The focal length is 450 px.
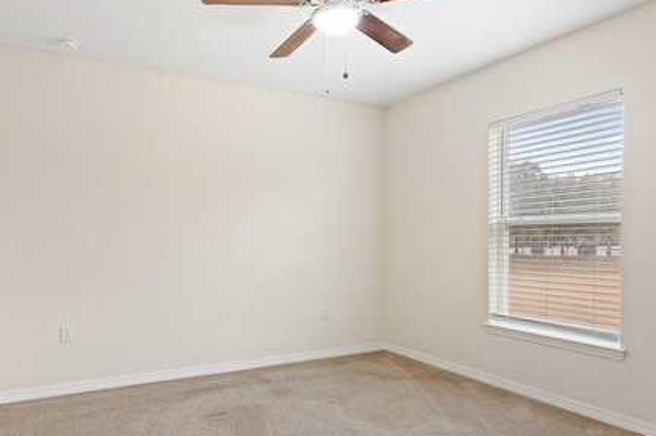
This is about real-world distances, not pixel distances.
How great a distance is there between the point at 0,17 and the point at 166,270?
6.61 ft

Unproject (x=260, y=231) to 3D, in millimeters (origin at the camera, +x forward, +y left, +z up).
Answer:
(4001, 629, -124)

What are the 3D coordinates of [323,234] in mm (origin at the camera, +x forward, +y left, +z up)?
(4378, 65, -166)

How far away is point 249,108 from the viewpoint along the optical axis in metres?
3.98

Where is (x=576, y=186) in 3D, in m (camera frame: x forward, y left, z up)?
(3.25, -1.66, 0.20)

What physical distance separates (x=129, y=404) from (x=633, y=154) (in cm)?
359

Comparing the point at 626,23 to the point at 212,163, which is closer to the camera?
the point at 626,23

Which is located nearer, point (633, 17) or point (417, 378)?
point (633, 17)

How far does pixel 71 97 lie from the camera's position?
317 centimetres

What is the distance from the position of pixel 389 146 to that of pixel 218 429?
3234mm

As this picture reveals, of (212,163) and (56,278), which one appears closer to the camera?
(56,278)

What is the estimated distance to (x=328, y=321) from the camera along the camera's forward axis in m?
4.35

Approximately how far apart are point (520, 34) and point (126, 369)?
12.2 feet

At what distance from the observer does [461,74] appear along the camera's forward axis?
393cm

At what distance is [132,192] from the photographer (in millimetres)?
3387

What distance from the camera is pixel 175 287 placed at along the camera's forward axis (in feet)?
11.6

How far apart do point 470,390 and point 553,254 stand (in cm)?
118

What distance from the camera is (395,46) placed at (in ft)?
8.56

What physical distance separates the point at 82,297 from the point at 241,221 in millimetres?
1430

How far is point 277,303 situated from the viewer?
13.3 feet

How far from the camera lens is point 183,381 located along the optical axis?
3.42 metres
